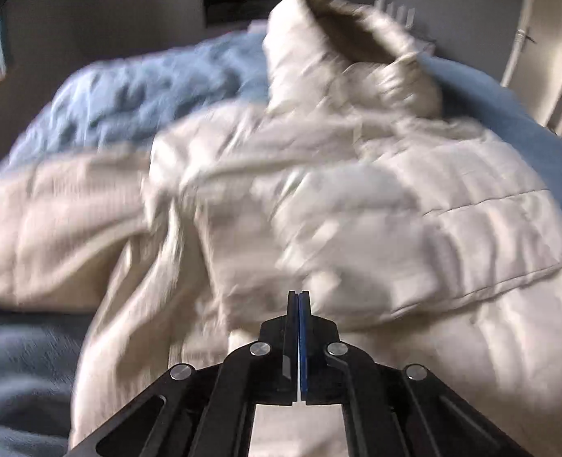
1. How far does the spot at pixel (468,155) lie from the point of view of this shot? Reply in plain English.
Roughly 25.0 cm from the viewpoint.
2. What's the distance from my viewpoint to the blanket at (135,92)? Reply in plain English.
Around 35.8 cm.
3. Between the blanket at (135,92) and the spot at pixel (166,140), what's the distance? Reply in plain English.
Roughly 23.9 cm in a straight line.
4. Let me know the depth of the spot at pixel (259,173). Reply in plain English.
Looks like 22.1 cm.
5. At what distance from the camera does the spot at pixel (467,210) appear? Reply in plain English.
About 20.1 cm from the camera.
